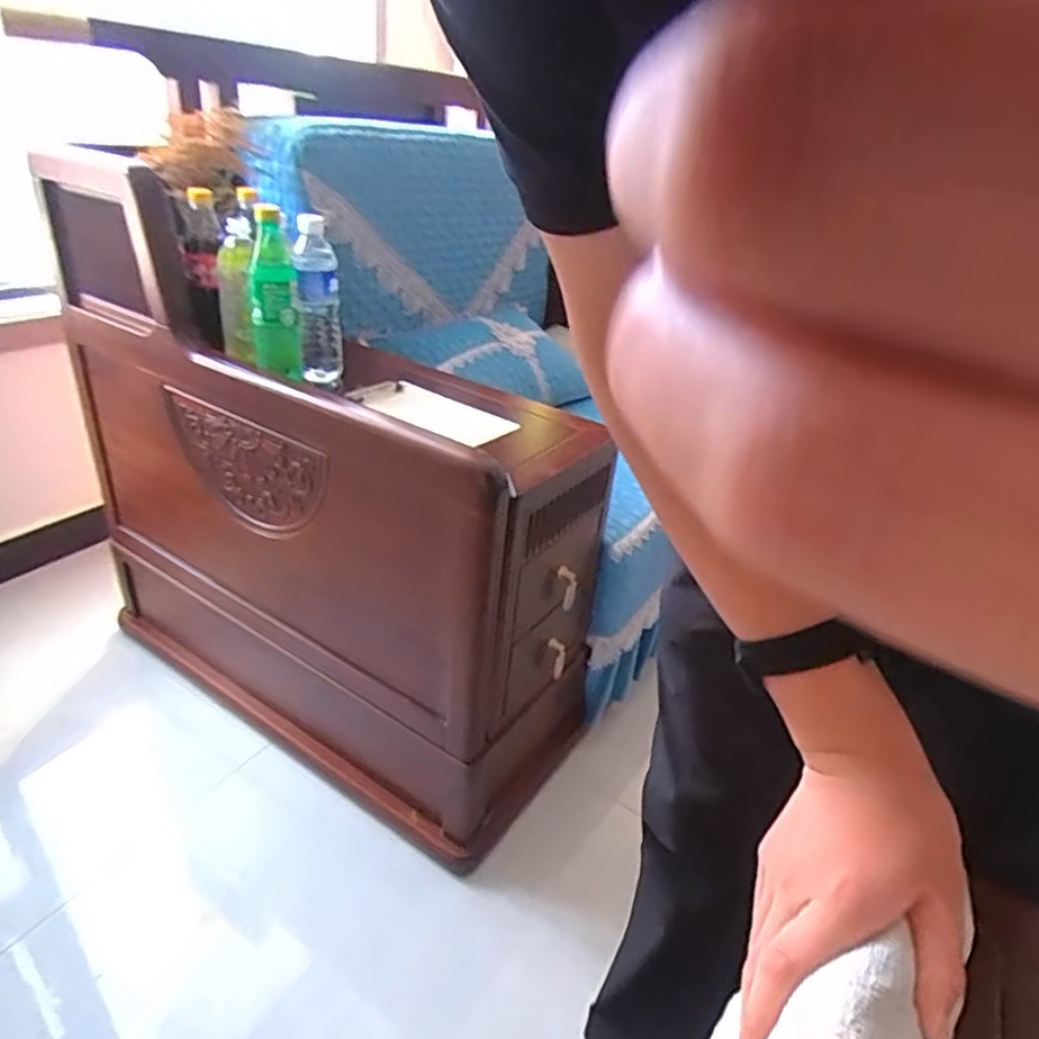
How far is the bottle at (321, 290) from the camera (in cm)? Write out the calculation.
Edges: (312, 213), (323, 387)
True size ≈ 24.8 cm
Size in the image = √((323 − 312)² + (387 − 213)²) = 174 px
Focal length ≈ 710 px
Distance = focal length × true size ÷ size in the image = 710 × 24.8 ÷ 174 = 101.2 cm
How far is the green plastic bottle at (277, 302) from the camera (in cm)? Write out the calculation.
Edges: (264, 203), (280, 376)
True size ≈ 23.3 cm
Size in the image = √((280 − 264)² + (376 − 203)²) = 174 px
Distance = focal length × true size ÷ size in the image = 710 × 23.3 ÷ 174 = 95.1 cm
